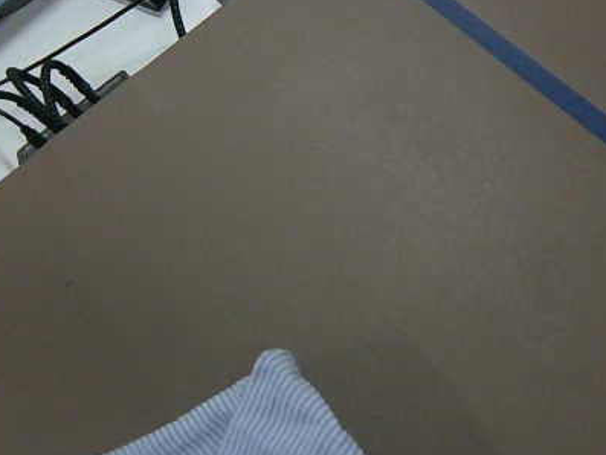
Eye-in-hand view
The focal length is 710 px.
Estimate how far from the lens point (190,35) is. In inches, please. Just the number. 14.8
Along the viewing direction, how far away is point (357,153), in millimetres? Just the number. 310
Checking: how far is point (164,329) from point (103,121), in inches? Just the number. 4.9
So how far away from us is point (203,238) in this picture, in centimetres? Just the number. 31.9
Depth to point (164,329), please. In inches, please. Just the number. 12.1
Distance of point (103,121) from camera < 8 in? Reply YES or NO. NO
